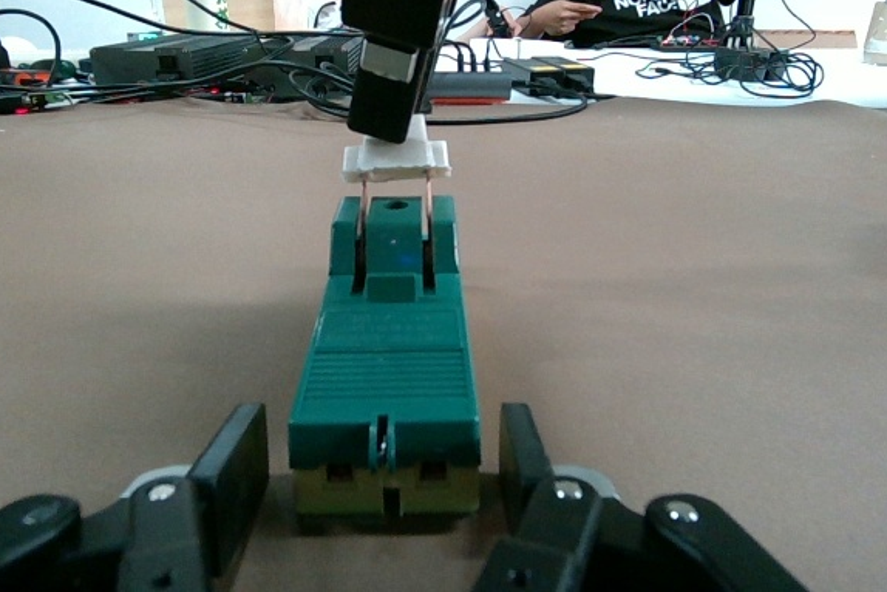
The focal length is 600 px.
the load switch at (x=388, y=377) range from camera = 14.5 cm
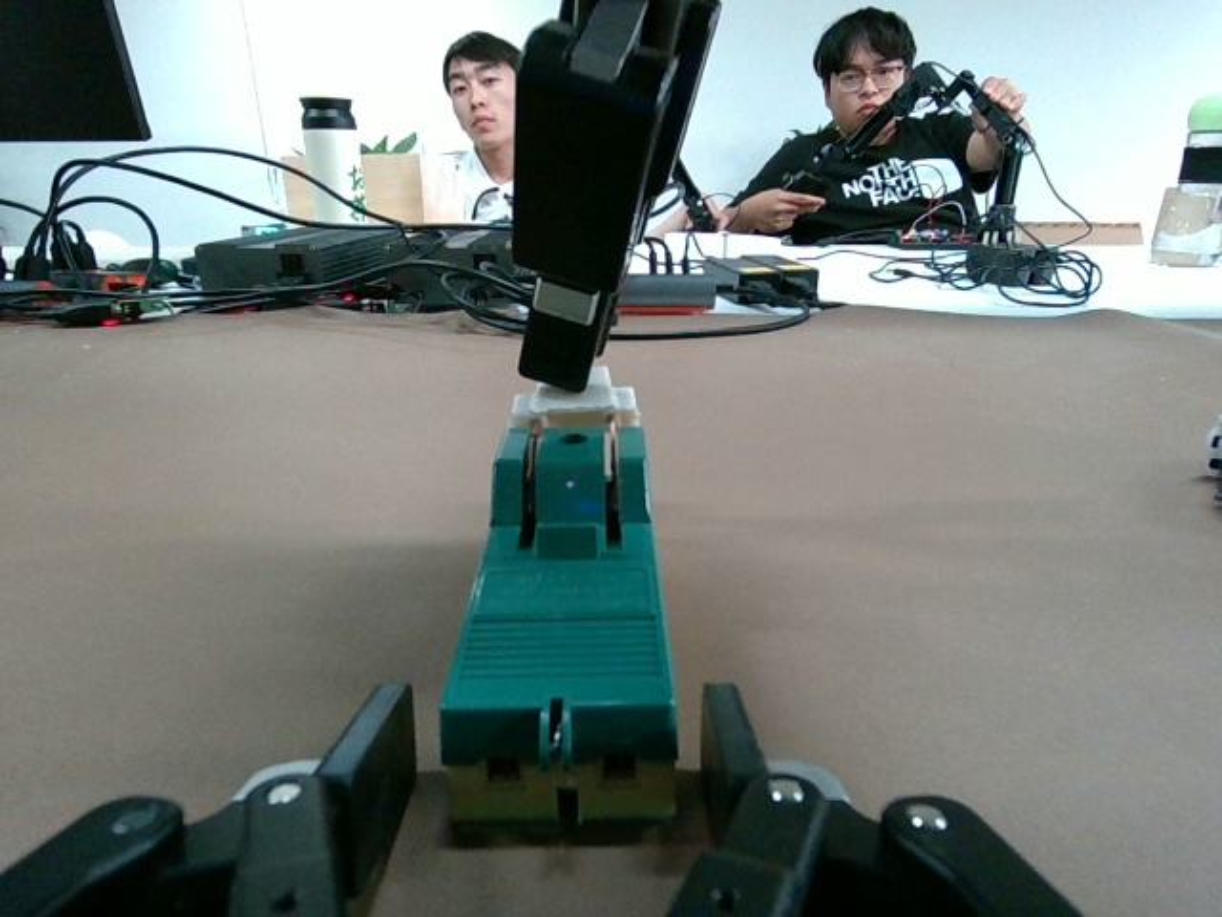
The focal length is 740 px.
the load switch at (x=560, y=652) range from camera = 14.5 cm
